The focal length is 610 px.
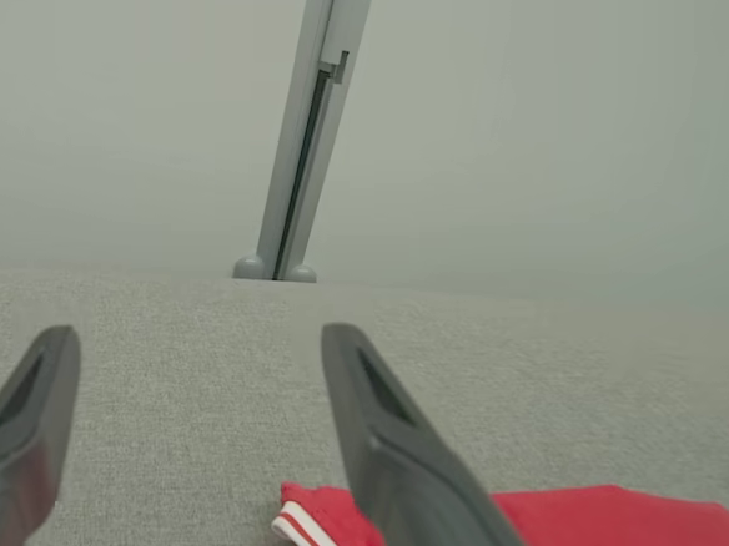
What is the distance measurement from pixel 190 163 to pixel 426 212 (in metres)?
0.310

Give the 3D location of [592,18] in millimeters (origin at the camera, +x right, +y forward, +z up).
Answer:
(252, 777, 290)

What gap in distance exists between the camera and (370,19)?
0.694m

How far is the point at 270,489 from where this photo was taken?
0.854ft

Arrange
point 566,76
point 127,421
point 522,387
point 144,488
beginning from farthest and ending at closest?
point 566,76 → point 522,387 → point 127,421 → point 144,488

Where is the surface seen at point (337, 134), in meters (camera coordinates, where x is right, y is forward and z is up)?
(-0.033, 0.743, 0.165)

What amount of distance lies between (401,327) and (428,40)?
16.38 inches

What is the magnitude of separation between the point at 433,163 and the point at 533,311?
0.313m

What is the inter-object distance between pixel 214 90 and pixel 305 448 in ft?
1.650

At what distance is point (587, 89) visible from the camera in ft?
2.685

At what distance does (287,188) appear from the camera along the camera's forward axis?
30.13 inches

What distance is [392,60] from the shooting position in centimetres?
72.4

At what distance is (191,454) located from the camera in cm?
26.4

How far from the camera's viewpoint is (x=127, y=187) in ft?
2.270

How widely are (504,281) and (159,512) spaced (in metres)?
0.743

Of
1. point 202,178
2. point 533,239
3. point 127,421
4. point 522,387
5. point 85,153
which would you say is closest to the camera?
point 127,421

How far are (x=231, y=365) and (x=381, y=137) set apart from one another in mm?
485

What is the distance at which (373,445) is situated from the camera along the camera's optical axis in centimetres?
8.0

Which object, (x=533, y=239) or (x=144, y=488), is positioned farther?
(x=533, y=239)

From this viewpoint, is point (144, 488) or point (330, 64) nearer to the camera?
point (144, 488)

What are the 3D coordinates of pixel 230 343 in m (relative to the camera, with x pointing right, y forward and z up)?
(-0.079, 0.360, -0.042)

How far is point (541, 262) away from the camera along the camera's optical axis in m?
0.926

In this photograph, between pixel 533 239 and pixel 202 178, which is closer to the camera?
pixel 202 178
